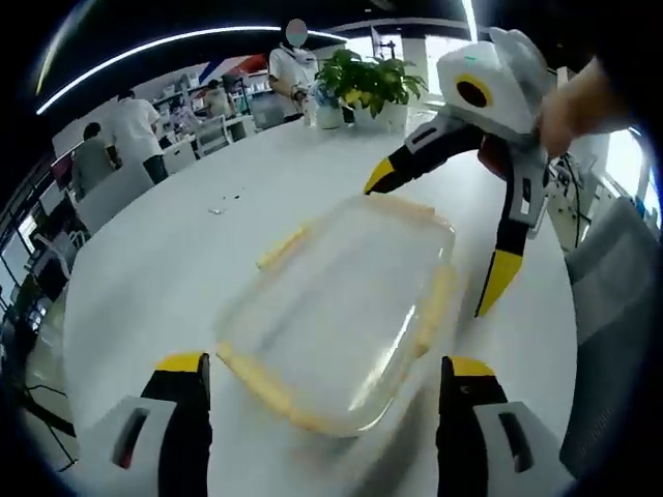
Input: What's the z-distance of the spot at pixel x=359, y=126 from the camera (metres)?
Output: It's 0.722 m away.
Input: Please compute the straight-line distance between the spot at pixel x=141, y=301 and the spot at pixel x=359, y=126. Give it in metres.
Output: Around 0.840 m, point to point.
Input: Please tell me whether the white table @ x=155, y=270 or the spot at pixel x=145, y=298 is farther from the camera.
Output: The more distant is the white table @ x=155, y=270.
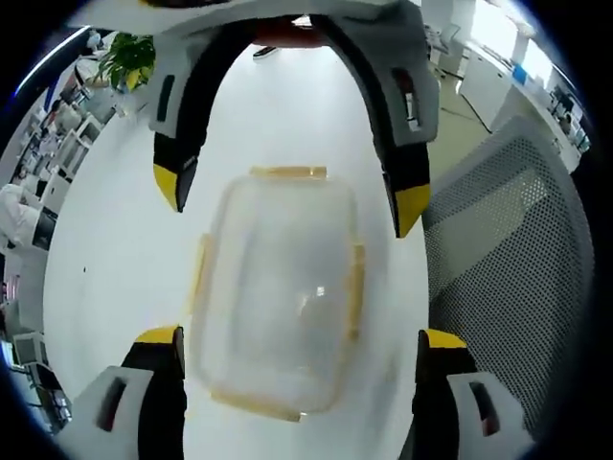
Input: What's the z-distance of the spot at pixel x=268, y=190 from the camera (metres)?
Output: It's 0.235 m away.
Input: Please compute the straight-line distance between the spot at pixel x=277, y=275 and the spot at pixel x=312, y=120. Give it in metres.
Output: Around 0.234 m, point to point.
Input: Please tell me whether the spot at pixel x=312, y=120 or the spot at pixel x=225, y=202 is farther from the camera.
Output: The more distant is the spot at pixel x=312, y=120.
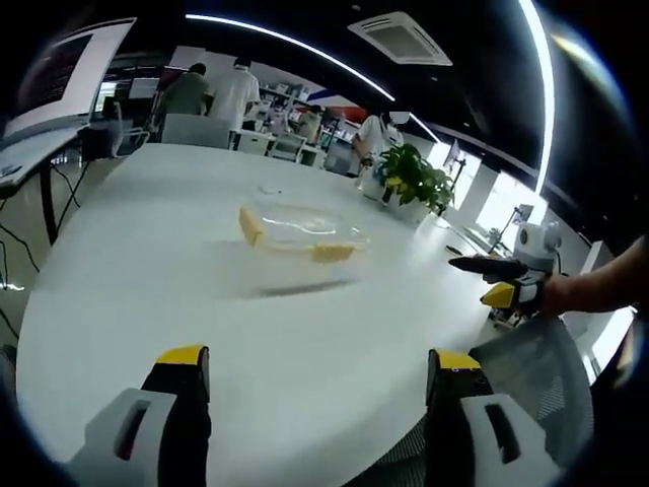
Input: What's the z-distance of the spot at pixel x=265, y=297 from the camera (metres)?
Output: It's 0.244 m away.
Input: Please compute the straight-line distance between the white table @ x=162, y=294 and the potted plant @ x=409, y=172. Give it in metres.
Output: Around 0.914 m, point to point.
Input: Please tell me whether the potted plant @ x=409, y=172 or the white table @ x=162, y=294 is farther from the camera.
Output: The more distant is the potted plant.
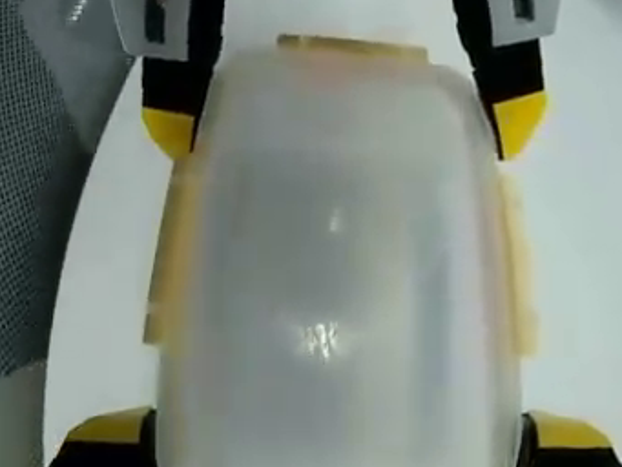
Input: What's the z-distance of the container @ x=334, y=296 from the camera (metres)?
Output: It's 0.175 m away.
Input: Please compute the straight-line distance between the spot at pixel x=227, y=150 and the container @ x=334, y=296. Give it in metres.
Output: Around 0.090 m, point to point.
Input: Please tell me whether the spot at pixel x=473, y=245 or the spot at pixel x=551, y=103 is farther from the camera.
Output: The more distant is the spot at pixel x=551, y=103.
